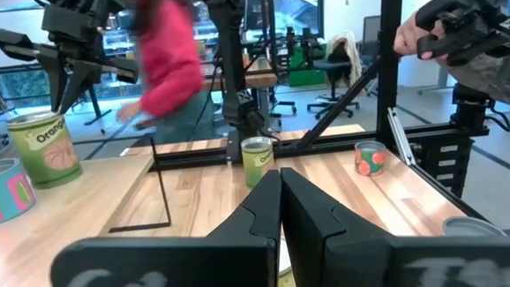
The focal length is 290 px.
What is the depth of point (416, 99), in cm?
375.3
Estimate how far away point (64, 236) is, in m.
0.30
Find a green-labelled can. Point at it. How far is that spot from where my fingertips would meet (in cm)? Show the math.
Where the fingertips would meet: pixel (278, 181), depth ≈ 11.0 cm
Green-labelled can: pixel (38, 129), depth ≈ 38.6 cm
Forward = object depth - fingertip depth = 38.6 - 11.0 = 27.6 cm
Right of the fingertips ≈ -30.1 cm
Down from the fingertips ≈ -2.2 cm
Distance = √(forward² + right² + down²) = √(27.6² + (-30.1)² + (-2.2)²) = 40.9 cm
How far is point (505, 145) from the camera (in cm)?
258.0
